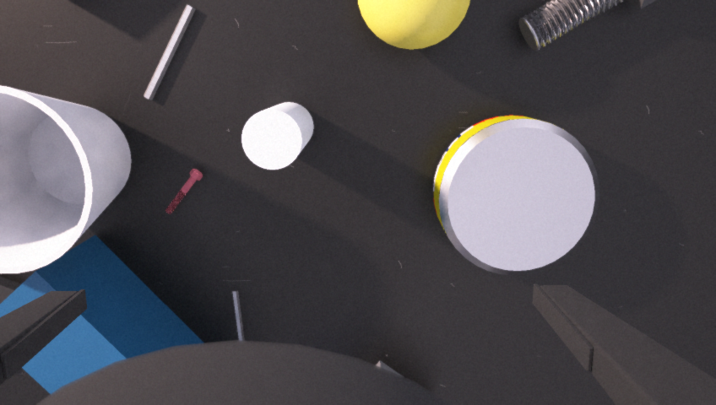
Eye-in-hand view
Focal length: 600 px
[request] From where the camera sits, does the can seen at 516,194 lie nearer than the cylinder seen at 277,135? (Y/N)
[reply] N
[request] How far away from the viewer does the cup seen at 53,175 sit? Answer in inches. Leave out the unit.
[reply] 14
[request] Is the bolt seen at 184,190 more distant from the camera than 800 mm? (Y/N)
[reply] N
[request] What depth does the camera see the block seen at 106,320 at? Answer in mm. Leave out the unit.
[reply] 308
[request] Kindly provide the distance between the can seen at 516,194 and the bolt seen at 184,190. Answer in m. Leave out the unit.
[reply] 0.18
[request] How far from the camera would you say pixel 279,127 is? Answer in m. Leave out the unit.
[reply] 0.27
